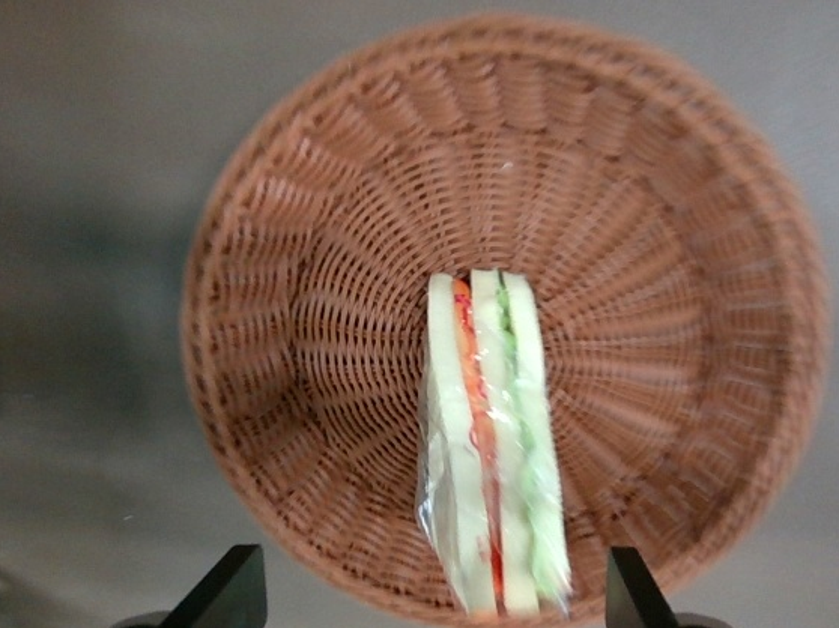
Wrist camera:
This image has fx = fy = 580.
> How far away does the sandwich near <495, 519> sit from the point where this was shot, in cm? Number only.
22.9
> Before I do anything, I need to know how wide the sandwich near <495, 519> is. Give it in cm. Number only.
5.5
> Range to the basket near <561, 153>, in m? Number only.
0.276
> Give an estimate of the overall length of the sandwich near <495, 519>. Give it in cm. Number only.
14.2
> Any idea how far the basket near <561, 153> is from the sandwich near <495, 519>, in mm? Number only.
171
